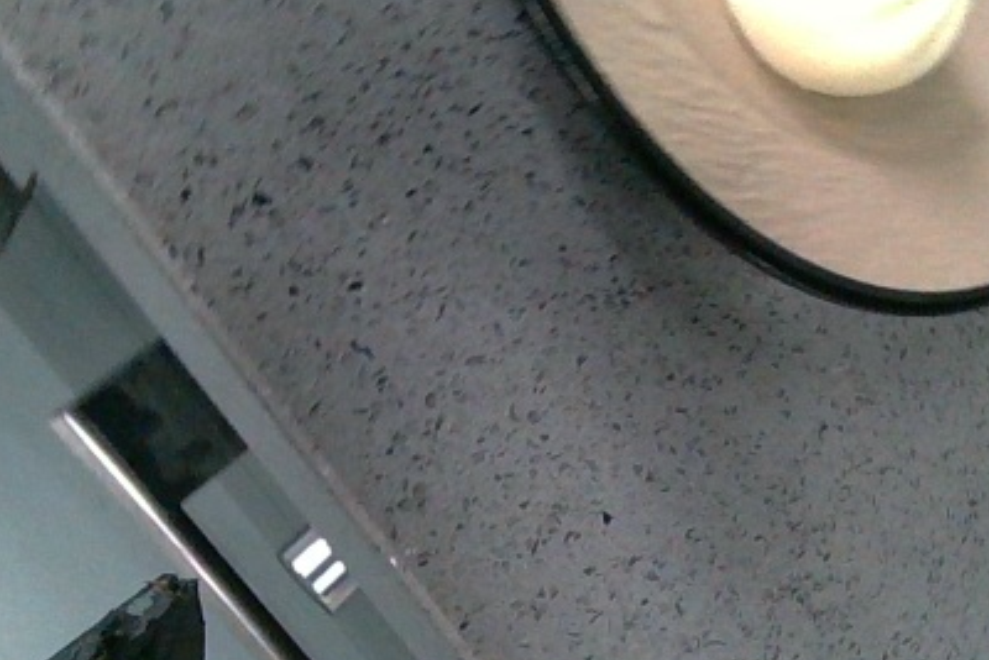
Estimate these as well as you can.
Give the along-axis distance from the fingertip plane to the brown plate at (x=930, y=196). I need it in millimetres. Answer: 123 millimetres
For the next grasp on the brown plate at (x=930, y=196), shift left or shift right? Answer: right
